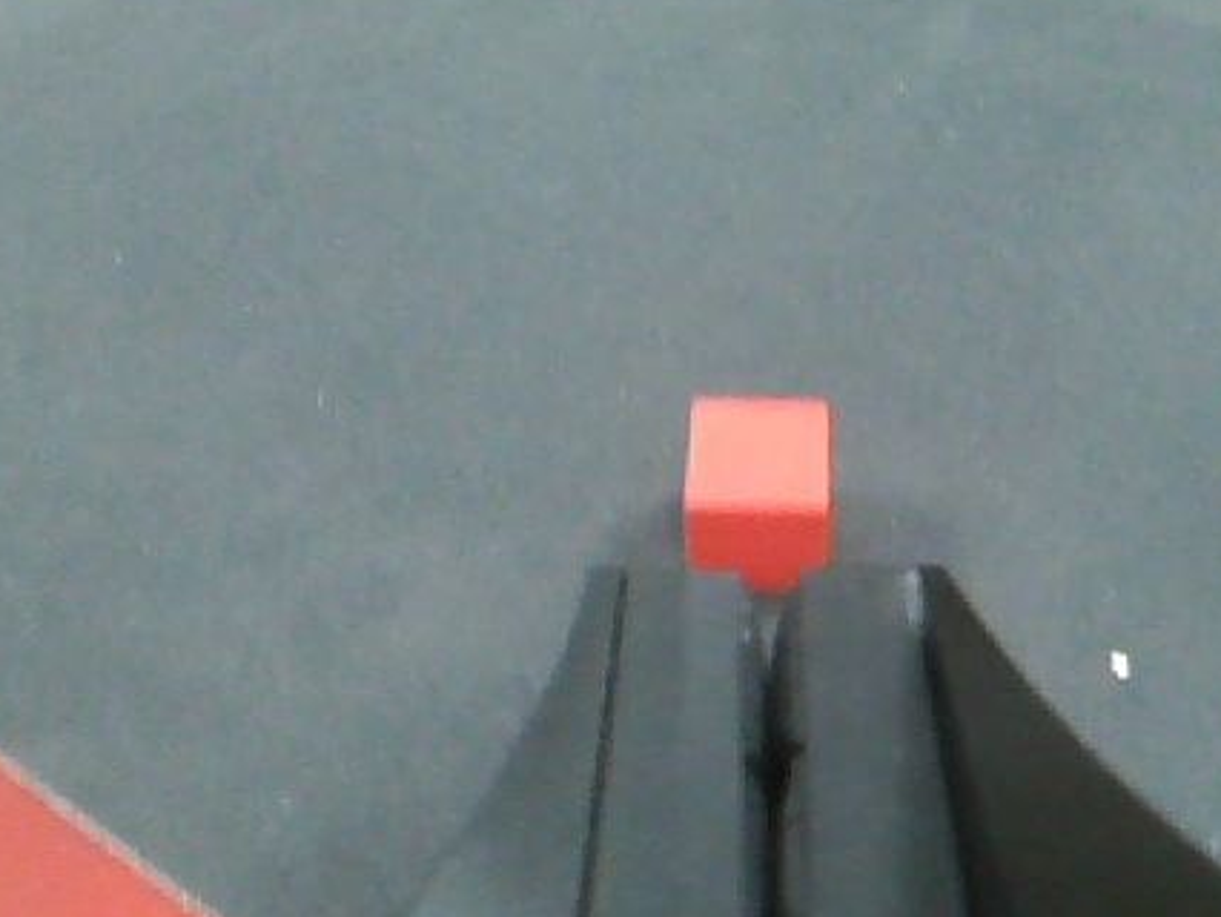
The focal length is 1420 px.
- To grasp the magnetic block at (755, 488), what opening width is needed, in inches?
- About 1.4 in.
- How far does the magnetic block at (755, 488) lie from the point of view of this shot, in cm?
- Estimated at 34.7 cm.
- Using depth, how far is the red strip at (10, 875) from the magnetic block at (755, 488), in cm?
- About 18.3 cm.
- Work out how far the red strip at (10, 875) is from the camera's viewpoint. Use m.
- 0.309 m.
